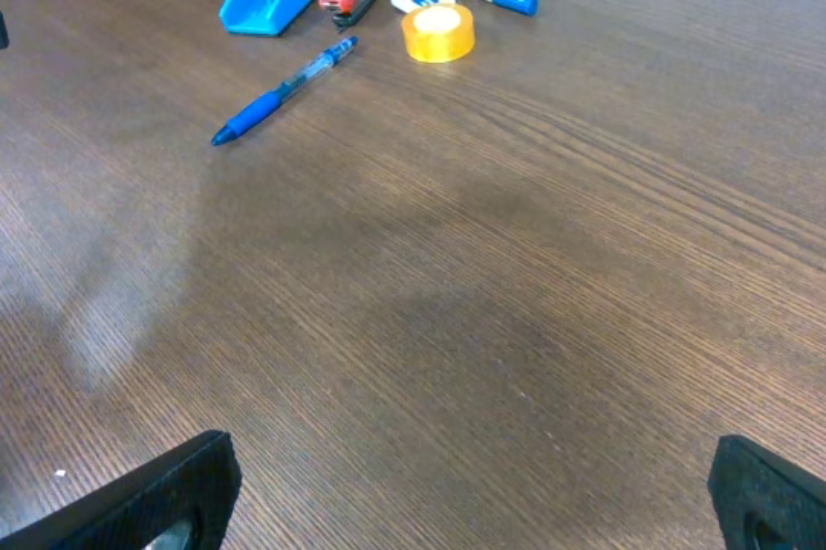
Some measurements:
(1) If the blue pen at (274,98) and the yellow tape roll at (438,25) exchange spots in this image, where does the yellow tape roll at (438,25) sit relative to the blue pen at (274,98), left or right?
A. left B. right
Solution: A
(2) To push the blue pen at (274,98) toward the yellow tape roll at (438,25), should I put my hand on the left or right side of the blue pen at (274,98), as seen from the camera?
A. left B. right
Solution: A
